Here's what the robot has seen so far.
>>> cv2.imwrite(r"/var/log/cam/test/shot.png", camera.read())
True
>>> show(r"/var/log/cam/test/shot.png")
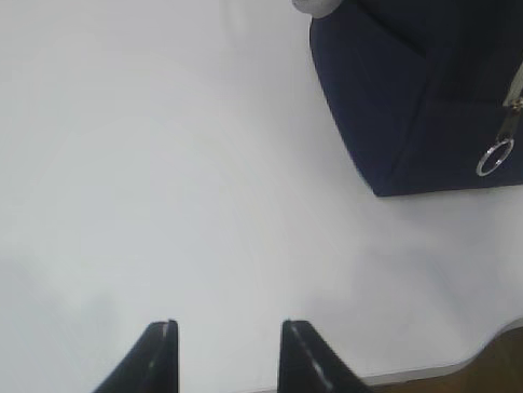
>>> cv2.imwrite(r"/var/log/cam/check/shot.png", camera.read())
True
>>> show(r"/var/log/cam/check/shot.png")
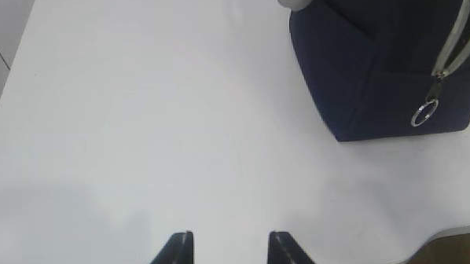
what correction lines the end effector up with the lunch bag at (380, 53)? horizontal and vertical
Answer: 12.7 cm right, then 3.8 cm up.
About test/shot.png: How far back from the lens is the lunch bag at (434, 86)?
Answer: 32.8 cm.
